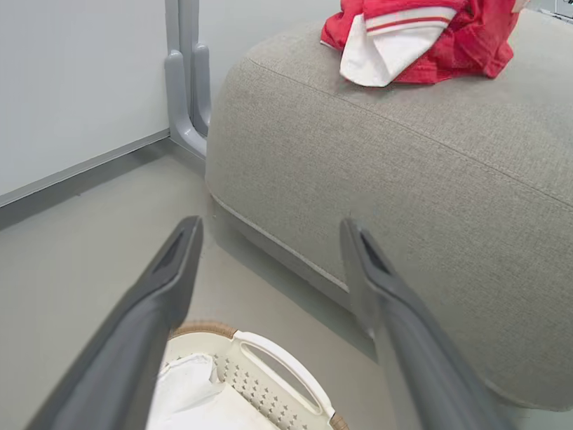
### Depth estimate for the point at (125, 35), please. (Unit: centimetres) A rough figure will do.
53 centimetres

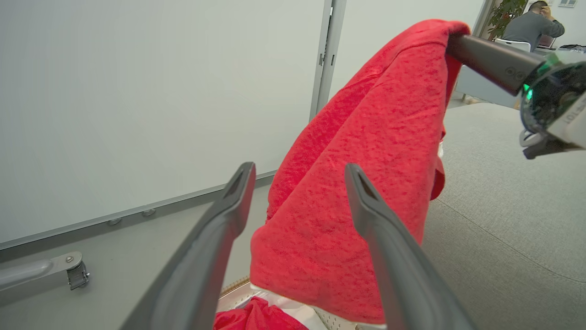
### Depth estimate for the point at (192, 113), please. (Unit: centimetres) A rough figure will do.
59 centimetres

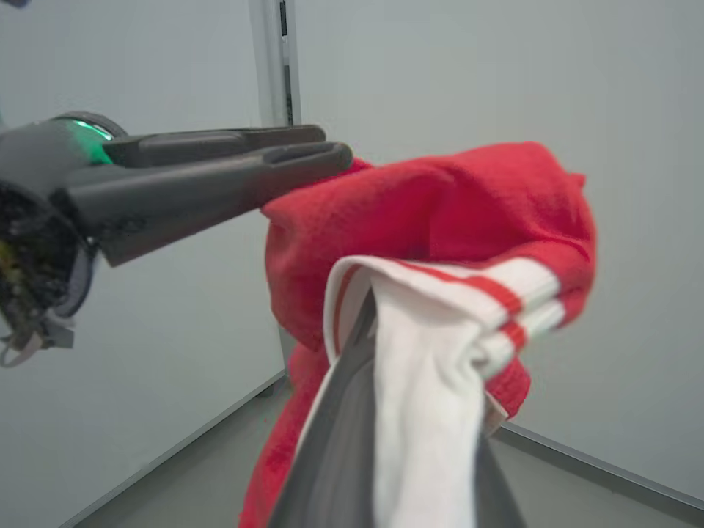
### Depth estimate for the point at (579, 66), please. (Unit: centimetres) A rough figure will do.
45 centimetres

